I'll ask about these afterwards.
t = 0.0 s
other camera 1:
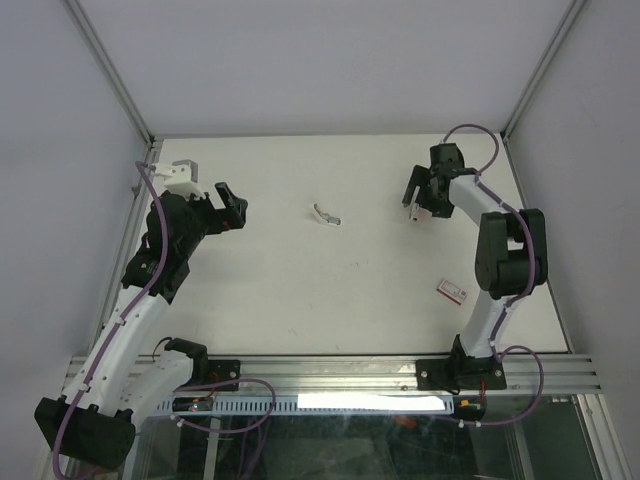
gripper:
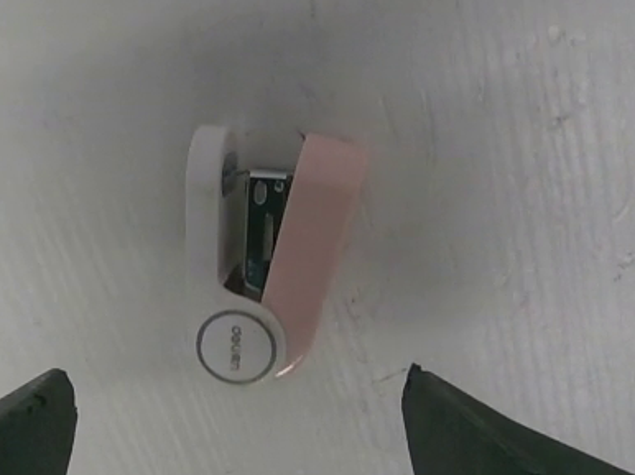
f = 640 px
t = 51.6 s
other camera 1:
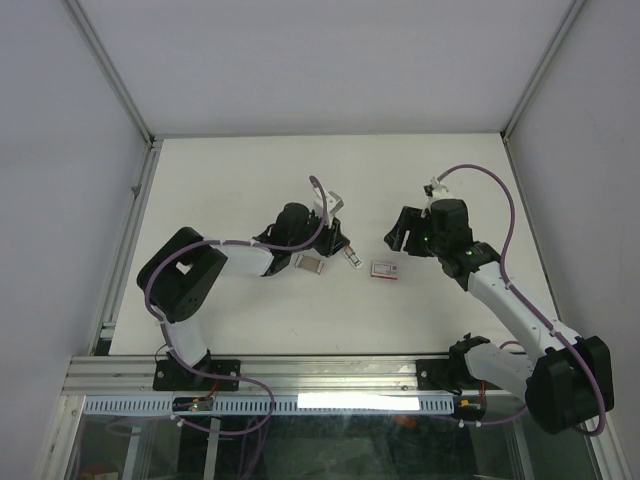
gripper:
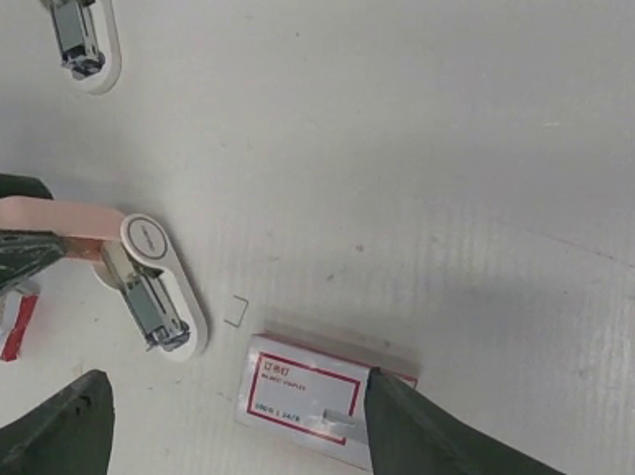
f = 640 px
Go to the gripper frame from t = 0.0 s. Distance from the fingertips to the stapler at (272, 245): 35 millimetres.
